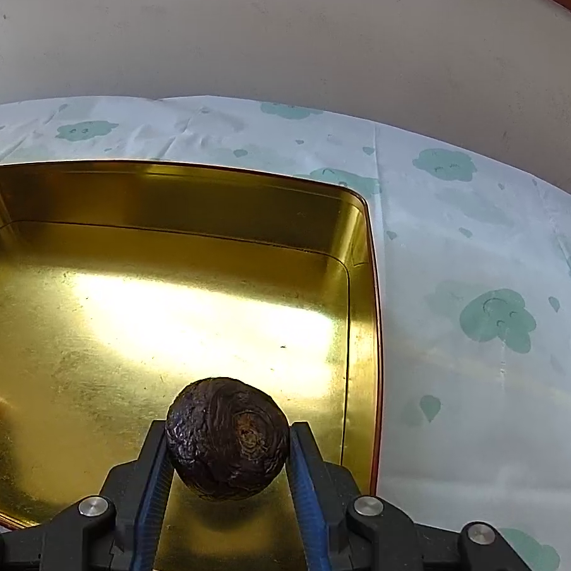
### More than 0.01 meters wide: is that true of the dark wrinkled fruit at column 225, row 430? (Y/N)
Y

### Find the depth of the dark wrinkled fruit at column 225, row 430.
About 0.104 meters

